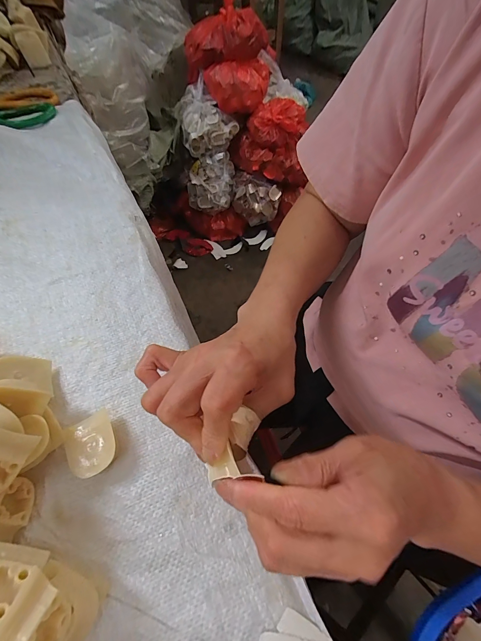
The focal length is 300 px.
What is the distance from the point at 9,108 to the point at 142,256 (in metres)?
0.37

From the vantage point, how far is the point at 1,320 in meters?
0.31

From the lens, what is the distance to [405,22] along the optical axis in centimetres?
19.6

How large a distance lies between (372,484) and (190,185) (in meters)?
1.17

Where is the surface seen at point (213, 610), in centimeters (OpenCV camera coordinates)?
(-1.8, 19.8, 20.8)

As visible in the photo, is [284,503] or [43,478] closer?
[284,503]

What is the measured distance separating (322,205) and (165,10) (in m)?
1.30

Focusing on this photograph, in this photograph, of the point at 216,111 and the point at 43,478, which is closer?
the point at 43,478

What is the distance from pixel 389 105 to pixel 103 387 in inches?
12.65

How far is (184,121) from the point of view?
1.10 meters

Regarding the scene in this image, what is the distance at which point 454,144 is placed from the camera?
7.43 inches

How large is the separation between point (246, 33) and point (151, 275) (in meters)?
1.16

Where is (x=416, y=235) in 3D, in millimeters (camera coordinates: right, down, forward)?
(122, -59, 212)

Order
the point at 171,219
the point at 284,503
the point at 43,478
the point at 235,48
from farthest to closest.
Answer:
the point at 171,219 → the point at 235,48 → the point at 43,478 → the point at 284,503

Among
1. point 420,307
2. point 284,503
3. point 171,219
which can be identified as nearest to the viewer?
point 284,503

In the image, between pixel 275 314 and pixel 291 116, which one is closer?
pixel 275 314

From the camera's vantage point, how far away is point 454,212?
7.49 inches

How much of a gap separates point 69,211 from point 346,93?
330mm

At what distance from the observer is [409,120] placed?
0.21 m

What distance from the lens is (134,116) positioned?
3.217ft

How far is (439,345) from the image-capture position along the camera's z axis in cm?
21.4

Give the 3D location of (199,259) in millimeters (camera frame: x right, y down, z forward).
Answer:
(-168, -252, 1249)

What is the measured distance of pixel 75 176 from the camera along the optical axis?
403 mm
